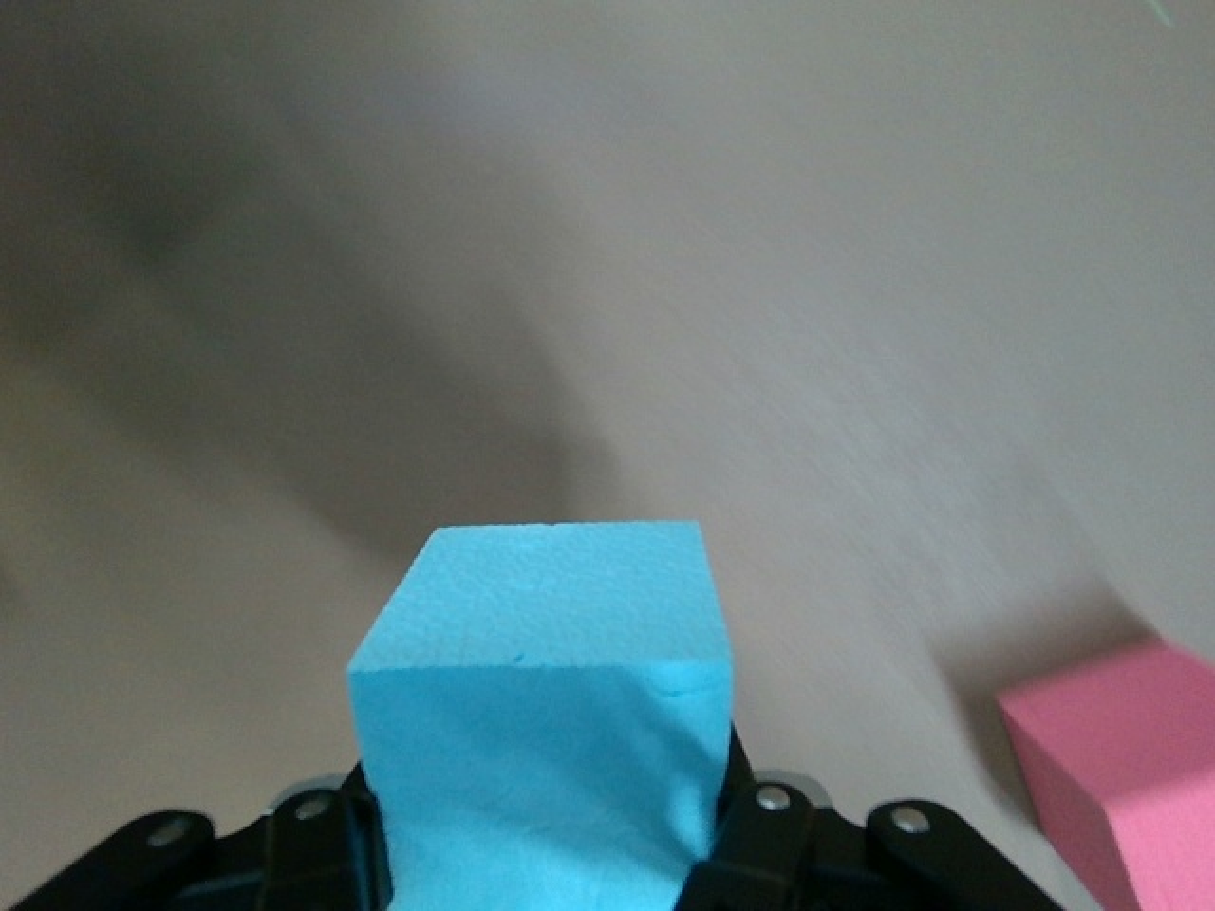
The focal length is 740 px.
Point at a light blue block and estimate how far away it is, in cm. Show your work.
Pixel: (542, 682)
Edge pixels: (355, 716), (729, 716)
Size in pixels = 729 - 355 = 374 px
Real size ~ 5.7 cm
Depth = focal length * real size / size in pixels = 740 * 5.7 / 374 = 11.3 cm
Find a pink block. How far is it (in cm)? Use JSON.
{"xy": [1111, 735], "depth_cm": 21.3}
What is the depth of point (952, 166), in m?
0.216
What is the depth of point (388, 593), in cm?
24.6
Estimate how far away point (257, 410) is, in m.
0.235
